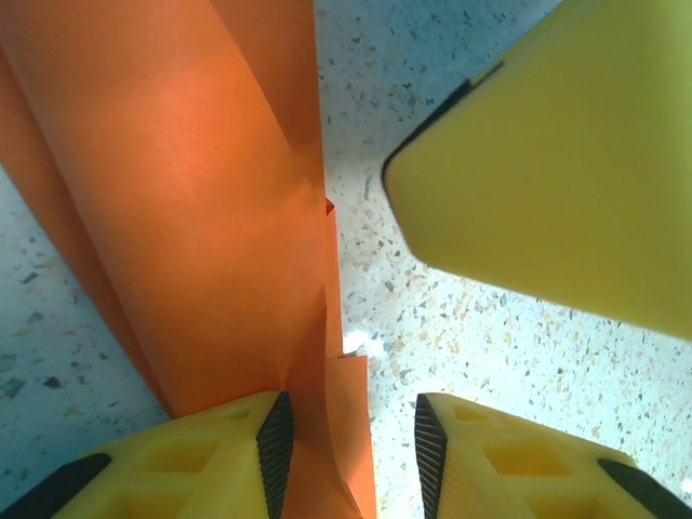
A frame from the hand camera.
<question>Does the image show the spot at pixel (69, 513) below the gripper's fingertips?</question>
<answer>Yes.</answer>
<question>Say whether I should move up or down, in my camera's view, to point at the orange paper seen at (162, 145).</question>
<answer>Up.</answer>
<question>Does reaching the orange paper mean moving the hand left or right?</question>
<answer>Left.</answer>
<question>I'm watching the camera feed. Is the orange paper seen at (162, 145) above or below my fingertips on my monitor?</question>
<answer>Above.</answer>
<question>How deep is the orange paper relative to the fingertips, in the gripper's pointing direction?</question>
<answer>10 millimeters.</answer>
